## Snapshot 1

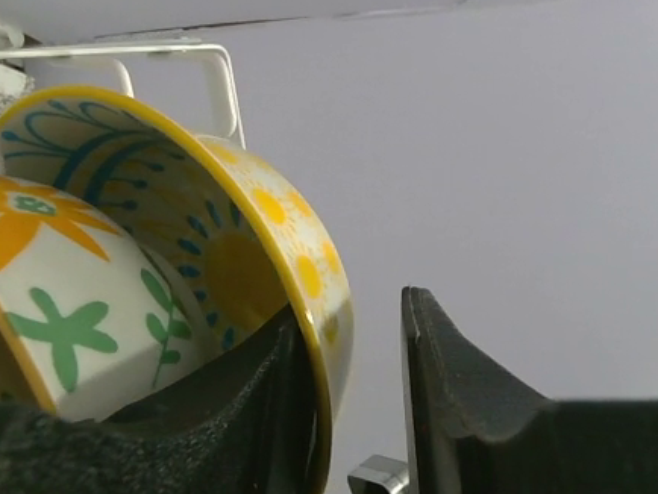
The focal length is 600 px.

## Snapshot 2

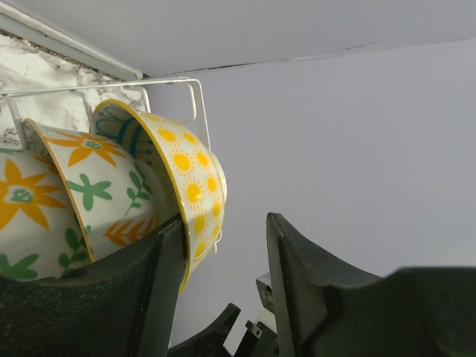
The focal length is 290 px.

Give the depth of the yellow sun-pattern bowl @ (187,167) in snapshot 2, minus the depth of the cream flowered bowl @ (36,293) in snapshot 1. 54 mm
